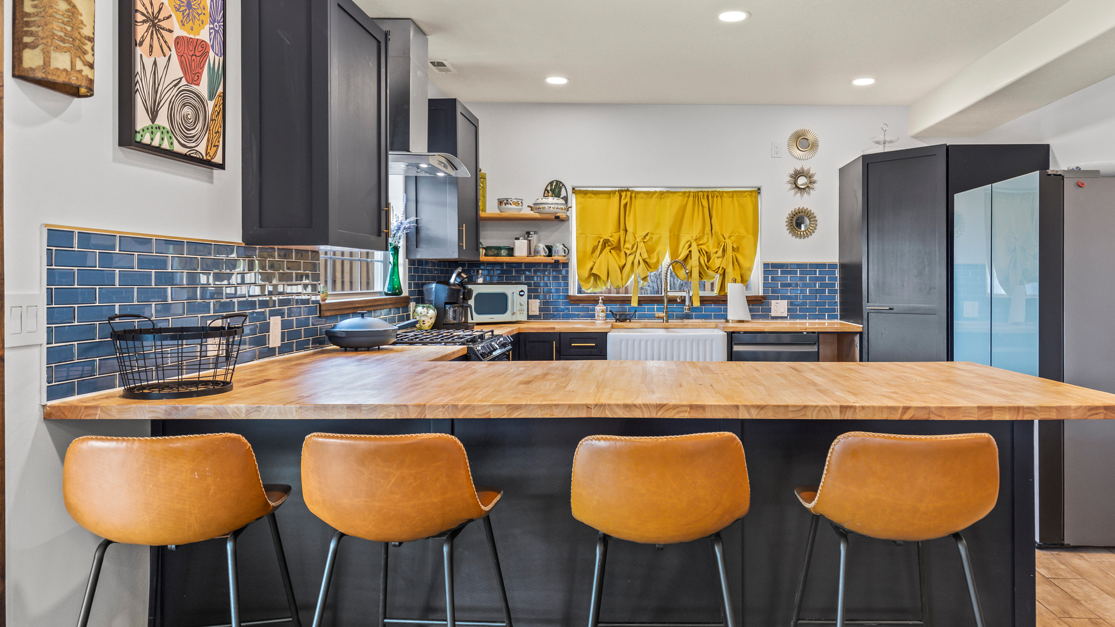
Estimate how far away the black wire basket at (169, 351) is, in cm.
197.0
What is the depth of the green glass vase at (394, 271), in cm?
427.3
